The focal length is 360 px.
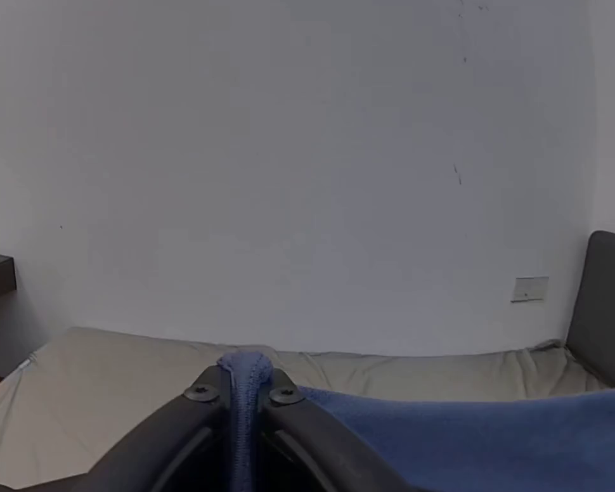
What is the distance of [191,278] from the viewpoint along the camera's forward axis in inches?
45.42

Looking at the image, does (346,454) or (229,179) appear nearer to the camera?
(346,454)

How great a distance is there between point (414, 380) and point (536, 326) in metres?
0.609

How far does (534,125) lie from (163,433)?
141.5 cm

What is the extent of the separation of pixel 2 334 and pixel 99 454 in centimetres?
102.5

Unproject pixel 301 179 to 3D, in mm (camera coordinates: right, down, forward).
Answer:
(-17, -203, 1100)

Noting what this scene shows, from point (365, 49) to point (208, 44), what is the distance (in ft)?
1.633

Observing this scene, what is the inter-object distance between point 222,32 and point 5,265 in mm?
1180

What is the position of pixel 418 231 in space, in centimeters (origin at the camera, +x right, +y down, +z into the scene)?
(36.6, -4.4, 115.9)

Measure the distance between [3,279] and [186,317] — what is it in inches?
29.27

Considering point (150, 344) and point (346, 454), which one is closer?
point (346, 454)

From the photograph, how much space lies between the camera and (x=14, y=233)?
107.7cm

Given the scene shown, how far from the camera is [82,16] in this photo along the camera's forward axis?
3.000 feet

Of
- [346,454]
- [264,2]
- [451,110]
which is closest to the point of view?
[346,454]

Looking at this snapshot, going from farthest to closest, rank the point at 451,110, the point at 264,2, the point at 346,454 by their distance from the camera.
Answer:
1. the point at 451,110
2. the point at 264,2
3. the point at 346,454

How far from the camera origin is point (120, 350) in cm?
107.5

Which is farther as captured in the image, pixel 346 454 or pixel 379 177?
pixel 379 177

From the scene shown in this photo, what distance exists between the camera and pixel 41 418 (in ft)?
2.212

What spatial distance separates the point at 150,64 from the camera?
0.983 meters

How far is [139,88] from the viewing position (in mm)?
999

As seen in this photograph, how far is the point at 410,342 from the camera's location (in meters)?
1.248

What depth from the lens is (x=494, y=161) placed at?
1122 mm

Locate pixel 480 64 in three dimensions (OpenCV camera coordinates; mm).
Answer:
(612, -589, 1046)
